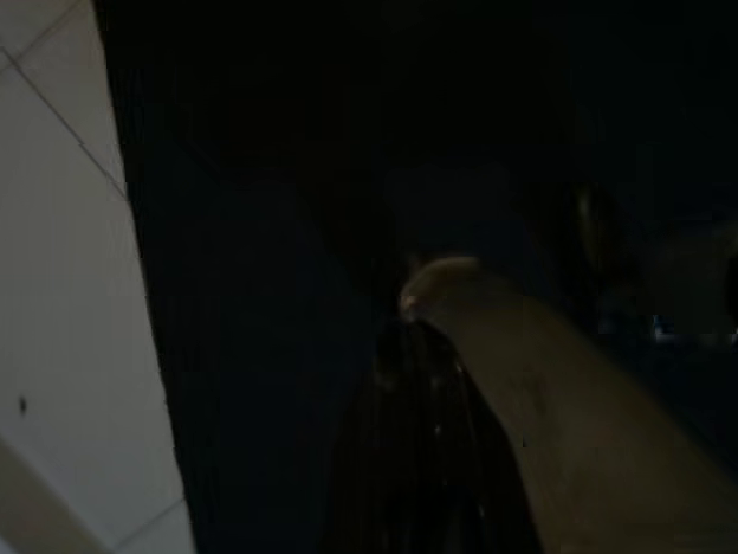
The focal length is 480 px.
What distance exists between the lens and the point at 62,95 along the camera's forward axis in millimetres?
563

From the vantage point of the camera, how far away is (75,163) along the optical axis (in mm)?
576

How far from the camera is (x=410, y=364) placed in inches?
3.40

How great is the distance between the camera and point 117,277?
0.60 meters

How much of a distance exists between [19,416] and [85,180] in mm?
322

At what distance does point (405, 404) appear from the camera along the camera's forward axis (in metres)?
0.08

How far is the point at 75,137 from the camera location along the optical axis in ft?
1.87

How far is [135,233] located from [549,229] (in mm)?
497

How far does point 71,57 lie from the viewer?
0.56 m

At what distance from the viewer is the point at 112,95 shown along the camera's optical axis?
0.54m

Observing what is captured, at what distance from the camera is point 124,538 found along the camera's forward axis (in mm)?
653

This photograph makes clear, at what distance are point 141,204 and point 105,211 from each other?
0.228 feet

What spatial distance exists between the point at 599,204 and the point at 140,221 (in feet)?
1.81

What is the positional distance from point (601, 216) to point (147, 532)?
734 millimetres

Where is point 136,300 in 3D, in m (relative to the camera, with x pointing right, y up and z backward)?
(-0.299, -0.030, -0.607)

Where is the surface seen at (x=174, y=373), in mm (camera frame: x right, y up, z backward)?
(-241, -120, -586)

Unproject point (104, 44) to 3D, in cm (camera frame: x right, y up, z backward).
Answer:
(-29.7, 26.1, -52.8)

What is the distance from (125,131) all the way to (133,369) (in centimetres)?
30.0
